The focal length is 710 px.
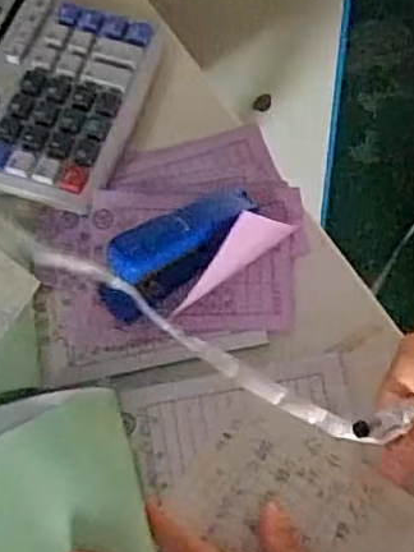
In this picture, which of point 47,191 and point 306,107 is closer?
point 47,191

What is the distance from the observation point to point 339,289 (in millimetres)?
457

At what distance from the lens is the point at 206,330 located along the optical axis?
441mm

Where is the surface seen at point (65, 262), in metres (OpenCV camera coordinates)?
(-0.086, -0.008, 0.446)

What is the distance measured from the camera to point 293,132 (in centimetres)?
87.6

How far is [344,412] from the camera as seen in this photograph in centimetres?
41.5

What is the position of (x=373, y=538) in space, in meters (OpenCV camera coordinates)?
(0.092, 0.146, 0.387)

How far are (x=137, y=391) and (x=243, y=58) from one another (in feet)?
1.568

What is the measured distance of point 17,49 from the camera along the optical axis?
0.510 metres

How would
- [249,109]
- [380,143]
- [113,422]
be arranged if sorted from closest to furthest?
[113,422] < [249,109] < [380,143]

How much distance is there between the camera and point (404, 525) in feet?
1.271

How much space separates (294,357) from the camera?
0.429 metres

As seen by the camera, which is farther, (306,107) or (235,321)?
(306,107)

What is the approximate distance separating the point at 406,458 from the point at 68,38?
1.185 ft

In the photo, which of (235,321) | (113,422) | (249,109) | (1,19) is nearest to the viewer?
(113,422)

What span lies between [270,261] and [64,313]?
0.135m

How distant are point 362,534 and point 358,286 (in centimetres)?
15.3

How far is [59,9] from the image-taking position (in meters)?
0.522

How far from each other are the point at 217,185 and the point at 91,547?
0.789ft

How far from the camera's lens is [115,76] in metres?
0.499

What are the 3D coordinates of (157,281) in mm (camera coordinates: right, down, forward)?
(-30, 4, 451)

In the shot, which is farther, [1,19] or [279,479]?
[1,19]

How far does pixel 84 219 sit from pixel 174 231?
0.075m
